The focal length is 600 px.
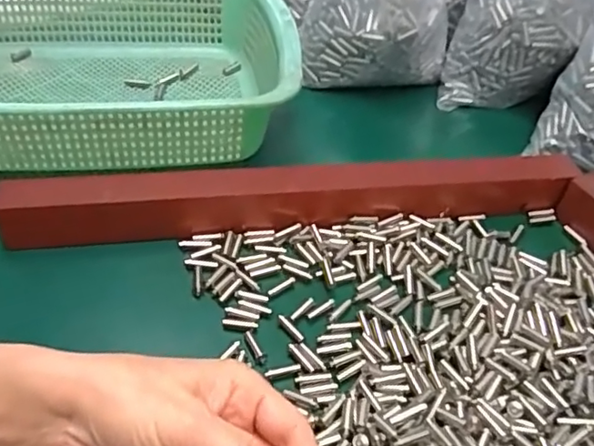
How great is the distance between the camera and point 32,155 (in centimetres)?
40.3

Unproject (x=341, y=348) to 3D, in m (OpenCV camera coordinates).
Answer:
(0.026, 0.072, 0.352)

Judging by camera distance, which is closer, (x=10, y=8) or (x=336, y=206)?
(x=336, y=206)

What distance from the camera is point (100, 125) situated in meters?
0.390

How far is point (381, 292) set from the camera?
1.263ft

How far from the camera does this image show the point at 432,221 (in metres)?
0.432

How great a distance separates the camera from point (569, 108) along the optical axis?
0.472m

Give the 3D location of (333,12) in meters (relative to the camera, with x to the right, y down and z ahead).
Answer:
(0.032, -0.186, 0.516)

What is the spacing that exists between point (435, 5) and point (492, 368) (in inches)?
12.55

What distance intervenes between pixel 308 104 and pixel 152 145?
0.637 feet

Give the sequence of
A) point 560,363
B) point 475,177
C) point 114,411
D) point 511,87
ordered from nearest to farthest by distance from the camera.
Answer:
point 114,411 < point 560,363 < point 475,177 < point 511,87

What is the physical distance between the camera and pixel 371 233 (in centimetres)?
41.6

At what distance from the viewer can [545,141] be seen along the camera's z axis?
486 millimetres

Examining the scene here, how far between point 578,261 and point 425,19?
0.780 ft

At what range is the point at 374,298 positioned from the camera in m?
0.381

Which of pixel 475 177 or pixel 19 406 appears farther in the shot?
pixel 475 177

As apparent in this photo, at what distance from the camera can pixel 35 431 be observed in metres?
0.250

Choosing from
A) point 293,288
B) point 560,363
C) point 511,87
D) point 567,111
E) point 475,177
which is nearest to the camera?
point 560,363

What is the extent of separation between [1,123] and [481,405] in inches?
13.13

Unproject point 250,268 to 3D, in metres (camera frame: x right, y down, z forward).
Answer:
(-0.030, 0.029, 0.389)

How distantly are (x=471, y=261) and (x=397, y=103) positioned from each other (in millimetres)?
211

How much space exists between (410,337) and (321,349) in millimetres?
54

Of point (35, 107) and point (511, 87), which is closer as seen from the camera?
point (35, 107)
